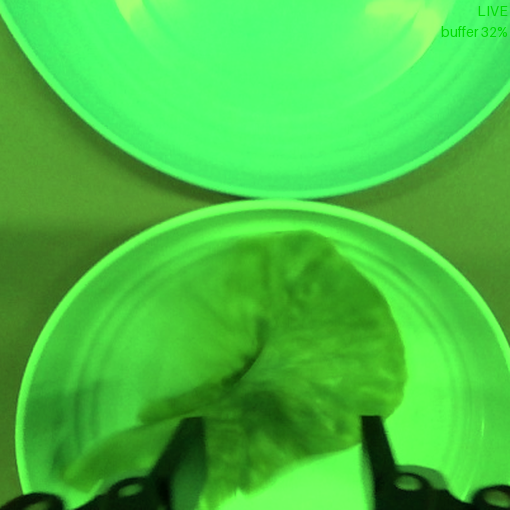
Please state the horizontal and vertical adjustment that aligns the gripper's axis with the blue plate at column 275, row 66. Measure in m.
To aim the arm at the blue plate at column 275, row 66, jog it 0.004 metres to the left and 0.129 metres up.

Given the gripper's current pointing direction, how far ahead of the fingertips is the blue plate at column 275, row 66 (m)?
Ignoring sideways offset, the blue plate at column 275, row 66 is ahead of the fingertips along the approach axis by 0.035 metres.

